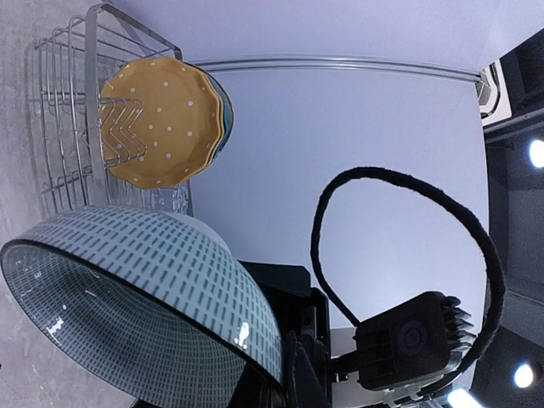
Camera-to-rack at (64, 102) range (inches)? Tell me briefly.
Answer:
Around 12.4 inches.
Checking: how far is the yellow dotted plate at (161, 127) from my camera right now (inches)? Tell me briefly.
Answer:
Looks like 16.0 inches.
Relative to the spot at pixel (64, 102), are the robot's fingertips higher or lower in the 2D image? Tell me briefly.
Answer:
The robot's fingertips are lower in the 2D image.
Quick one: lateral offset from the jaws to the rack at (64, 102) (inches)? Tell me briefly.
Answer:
10.8 inches to the left, more or less.
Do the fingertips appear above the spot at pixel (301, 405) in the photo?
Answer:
Yes.
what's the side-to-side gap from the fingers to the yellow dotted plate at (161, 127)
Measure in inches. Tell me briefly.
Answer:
6.3 inches to the left, approximately.
